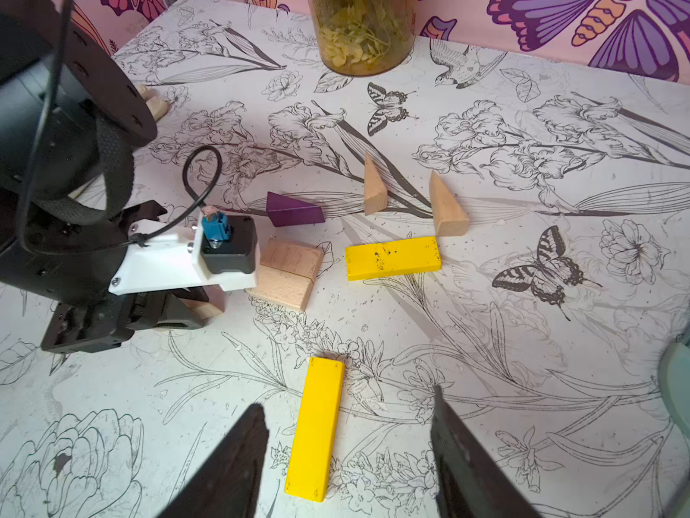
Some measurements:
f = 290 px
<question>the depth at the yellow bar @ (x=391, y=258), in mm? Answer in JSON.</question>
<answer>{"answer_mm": 283}</answer>
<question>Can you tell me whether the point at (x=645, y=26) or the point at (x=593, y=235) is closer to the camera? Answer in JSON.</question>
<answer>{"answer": "point at (x=593, y=235)"}</answer>
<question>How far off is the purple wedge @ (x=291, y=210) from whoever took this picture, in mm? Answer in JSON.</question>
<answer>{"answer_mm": 304}</answer>
